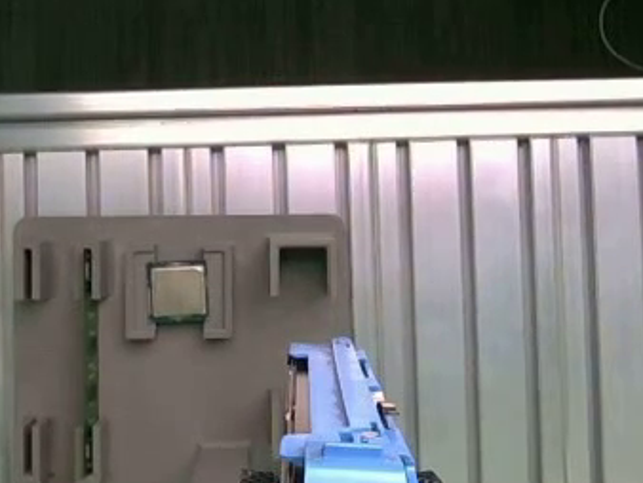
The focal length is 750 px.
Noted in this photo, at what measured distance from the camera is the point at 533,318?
496 millimetres

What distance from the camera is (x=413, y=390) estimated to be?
1.614 feet

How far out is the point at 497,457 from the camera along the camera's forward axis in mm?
498

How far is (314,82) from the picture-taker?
1.28 meters

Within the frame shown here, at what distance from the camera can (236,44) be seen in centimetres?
126.6

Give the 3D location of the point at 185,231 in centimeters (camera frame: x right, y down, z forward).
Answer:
(-8.5, -0.7, 46.7)

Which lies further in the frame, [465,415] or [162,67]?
[162,67]

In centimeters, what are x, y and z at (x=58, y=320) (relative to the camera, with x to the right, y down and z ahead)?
(-16.3, 4.9, 46.5)

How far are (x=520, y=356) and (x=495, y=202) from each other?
0.10m

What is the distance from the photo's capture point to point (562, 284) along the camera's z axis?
49.6 centimetres

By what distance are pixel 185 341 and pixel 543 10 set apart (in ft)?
3.52

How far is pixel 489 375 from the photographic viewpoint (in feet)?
1.62

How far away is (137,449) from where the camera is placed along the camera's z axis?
0.47m

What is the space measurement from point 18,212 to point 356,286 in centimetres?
22.0

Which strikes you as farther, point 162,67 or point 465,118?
point 162,67

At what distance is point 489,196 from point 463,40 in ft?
2.89

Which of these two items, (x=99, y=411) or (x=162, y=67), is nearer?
(x=99, y=411)
